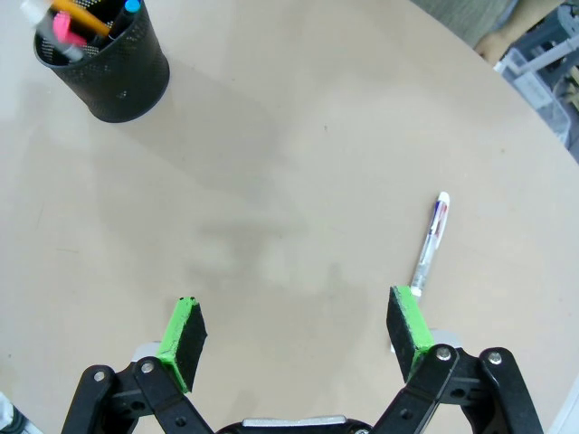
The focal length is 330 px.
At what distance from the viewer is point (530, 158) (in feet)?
0.95

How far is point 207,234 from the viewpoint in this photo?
0.24m

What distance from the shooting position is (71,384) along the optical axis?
0.688ft

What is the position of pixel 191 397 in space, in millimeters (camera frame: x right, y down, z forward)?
(-77, 136, 225)

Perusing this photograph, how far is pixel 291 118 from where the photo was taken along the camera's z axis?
0.836 ft

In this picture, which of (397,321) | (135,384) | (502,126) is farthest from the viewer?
(502,126)

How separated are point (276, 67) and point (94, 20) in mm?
155

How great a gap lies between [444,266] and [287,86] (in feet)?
0.67

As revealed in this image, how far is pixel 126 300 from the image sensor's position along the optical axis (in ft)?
0.74

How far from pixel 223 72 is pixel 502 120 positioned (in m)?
0.29

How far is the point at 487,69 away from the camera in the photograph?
292 millimetres

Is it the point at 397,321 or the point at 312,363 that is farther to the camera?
the point at 312,363

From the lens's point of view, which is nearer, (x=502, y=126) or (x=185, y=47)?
(x=185, y=47)

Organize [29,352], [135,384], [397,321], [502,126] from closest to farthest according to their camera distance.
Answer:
[135,384] < [397,321] < [29,352] < [502,126]

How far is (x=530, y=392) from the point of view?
0.27 metres

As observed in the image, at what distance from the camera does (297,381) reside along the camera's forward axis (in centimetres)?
23.7

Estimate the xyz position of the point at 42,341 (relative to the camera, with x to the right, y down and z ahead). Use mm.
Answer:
(-210, 100, 209)

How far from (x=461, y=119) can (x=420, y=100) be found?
1.92 inches

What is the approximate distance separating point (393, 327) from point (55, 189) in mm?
266

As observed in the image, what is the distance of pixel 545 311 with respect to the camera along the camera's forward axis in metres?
0.28

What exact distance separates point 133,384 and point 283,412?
186 millimetres

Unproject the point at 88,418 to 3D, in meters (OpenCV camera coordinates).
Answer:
(-0.055, 0.053, 0.066)
